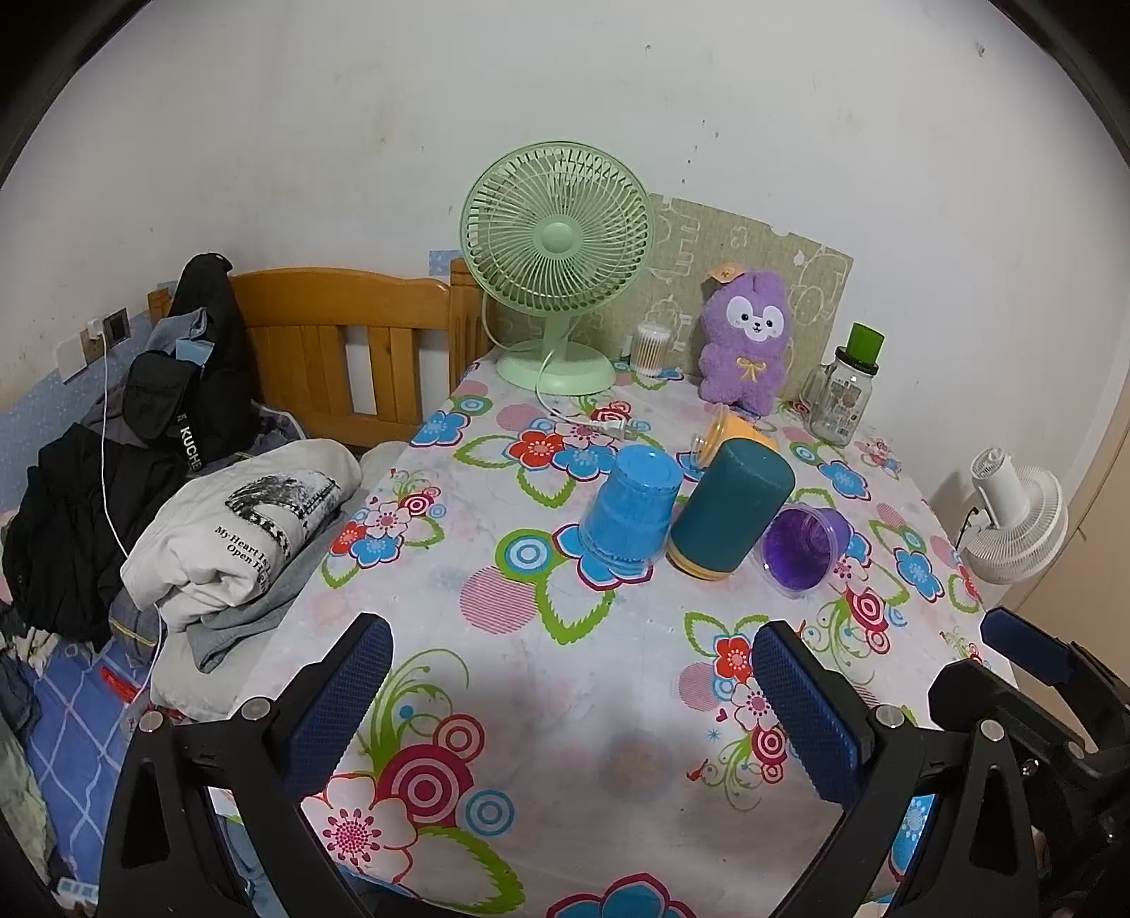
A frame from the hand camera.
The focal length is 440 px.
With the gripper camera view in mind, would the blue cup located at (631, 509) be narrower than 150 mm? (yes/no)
yes
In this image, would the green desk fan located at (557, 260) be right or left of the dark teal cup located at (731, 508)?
left
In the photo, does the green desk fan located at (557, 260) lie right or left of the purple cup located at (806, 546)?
left
